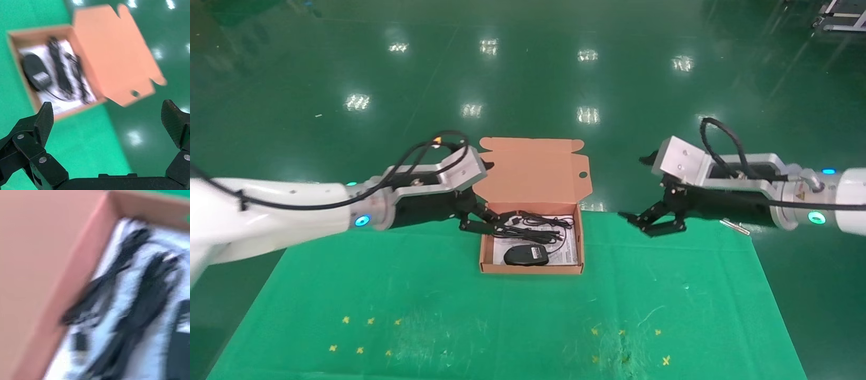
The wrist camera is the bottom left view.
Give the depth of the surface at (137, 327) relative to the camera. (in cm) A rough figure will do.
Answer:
~41 cm.
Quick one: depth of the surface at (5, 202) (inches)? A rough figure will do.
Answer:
~19 in.
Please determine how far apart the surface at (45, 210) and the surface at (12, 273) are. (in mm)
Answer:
~80 mm.
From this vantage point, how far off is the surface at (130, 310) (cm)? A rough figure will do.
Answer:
~41 cm.
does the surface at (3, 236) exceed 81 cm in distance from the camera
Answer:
No.
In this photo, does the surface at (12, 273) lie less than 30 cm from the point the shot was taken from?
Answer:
No.
